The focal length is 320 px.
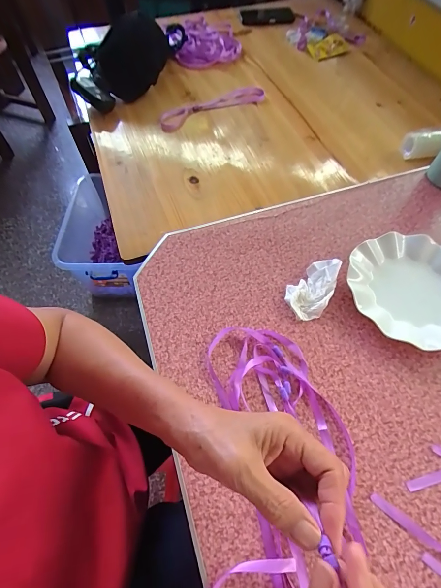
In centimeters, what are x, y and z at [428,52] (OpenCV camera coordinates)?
(54.3, -62.8, 82.7)

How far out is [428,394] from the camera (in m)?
0.392

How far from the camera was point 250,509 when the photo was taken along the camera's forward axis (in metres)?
0.335

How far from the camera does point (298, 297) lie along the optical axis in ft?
1.474

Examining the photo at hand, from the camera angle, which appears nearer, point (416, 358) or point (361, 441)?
point (361, 441)

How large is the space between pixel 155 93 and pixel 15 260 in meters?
1.051

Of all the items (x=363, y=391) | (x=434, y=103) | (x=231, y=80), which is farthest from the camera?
(x=231, y=80)

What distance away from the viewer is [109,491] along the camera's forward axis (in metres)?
0.360

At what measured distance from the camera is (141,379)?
298mm

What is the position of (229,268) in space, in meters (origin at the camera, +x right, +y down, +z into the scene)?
(0.013, -0.039, 0.492)

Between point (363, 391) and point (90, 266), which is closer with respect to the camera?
point (363, 391)

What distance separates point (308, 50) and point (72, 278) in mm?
1156

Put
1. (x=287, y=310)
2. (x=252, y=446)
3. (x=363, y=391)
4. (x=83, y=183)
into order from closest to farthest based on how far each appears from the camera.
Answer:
(x=252, y=446), (x=363, y=391), (x=287, y=310), (x=83, y=183)

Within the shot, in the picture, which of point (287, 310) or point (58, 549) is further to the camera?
point (287, 310)

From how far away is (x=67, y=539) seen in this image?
0.903 ft

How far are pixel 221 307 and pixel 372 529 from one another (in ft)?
0.990

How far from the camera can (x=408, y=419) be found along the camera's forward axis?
37.9 cm

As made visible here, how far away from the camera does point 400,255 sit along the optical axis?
0.481m

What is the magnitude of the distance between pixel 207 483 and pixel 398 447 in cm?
22.2

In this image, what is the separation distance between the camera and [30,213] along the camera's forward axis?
153.6 centimetres

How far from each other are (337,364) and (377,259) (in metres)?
0.177

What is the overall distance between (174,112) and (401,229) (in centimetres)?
55.0

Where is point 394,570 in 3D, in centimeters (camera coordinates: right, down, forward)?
(17.1, 27.2, 31.2)
